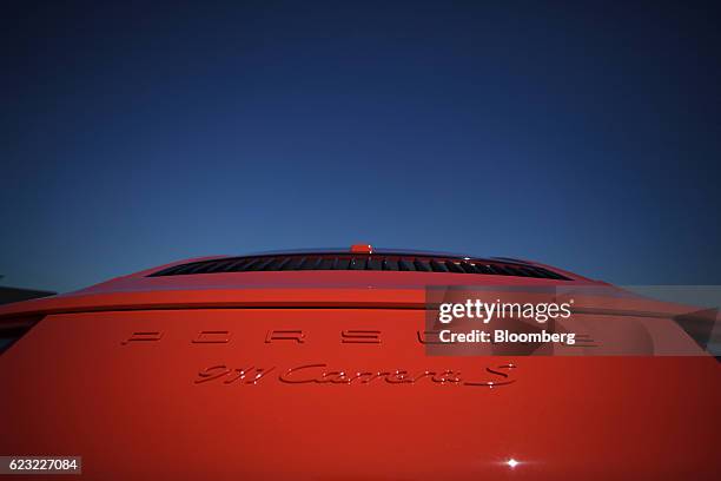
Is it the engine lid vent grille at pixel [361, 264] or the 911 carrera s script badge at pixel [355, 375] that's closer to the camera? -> the 911 carrera s script badge
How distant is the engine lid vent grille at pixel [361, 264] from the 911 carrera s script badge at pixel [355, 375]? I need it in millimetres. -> About 454 millimetres.
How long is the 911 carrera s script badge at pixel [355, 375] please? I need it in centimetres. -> Maybe 36.0 centimetres.
